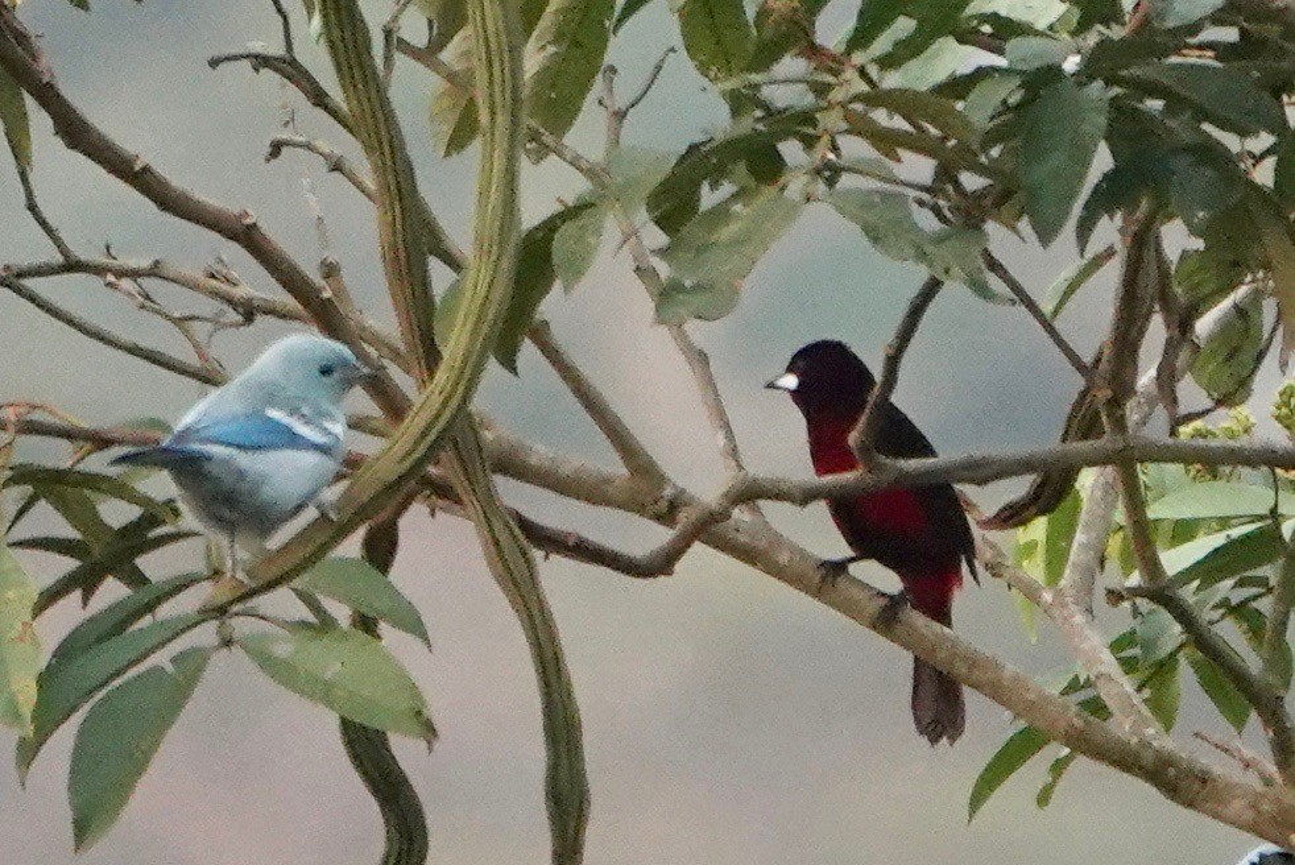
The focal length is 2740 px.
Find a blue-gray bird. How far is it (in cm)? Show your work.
Location: (263, 442)
Edges: (197, 516), (344, 347)
Apparent size = √((344 − 197)² + (516 − 347)²) = 224 px
Actual size ≈ 8.1 cm
Depth = focal length × actual size / apparent size = 2740 × 8.1 / 224 = 99.1 cm
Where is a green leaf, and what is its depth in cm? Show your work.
Location: (125, 741)
Edges: (73, 836), (186, 649)
Apparent size = √((186 − 73)² + (836 − 649)²) = 218 px
Actual size ≈ 7.9 cm
Depth = focal length × actual size / apparent size = 2740 × 7.9 / 218 = 99.3 cm
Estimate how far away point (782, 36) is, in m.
1.05
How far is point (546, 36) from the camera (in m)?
1.16
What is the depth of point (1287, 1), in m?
1.09
